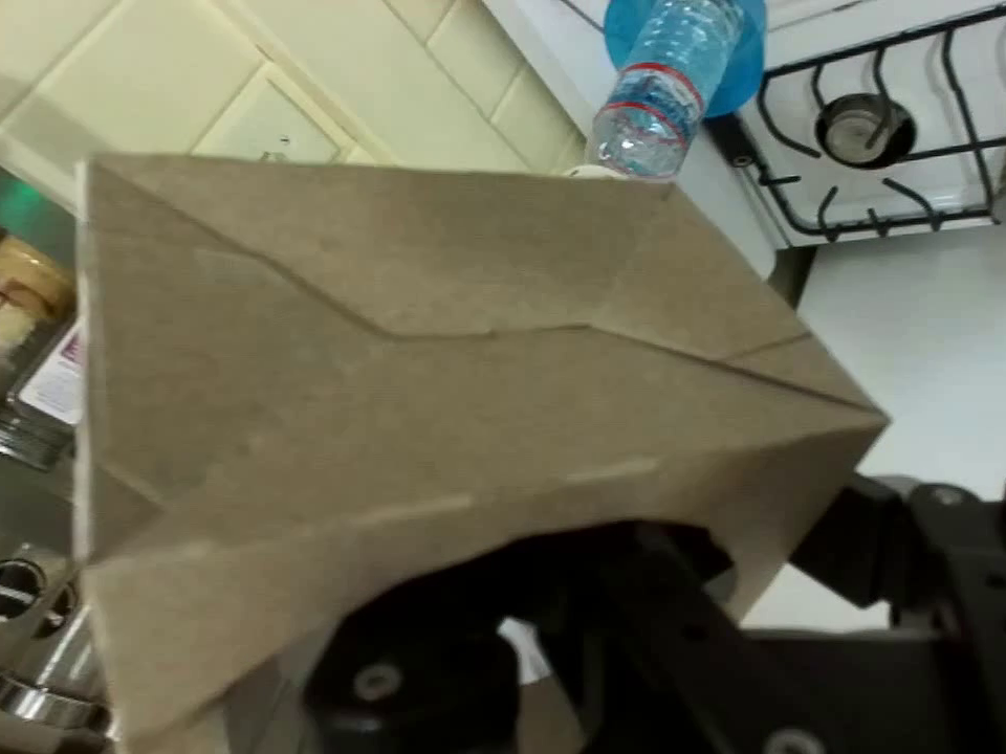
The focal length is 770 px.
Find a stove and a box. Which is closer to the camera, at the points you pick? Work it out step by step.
Stove: pixel (869, 142), depth ≈ 73.4 cm
Box: pixel (436, 364), depth ≈ 11.5 cm
Depths: 11.5 < 73.4
Closer: box
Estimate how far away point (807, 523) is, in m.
0.142
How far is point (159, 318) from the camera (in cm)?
10.9
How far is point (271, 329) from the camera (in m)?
0.112
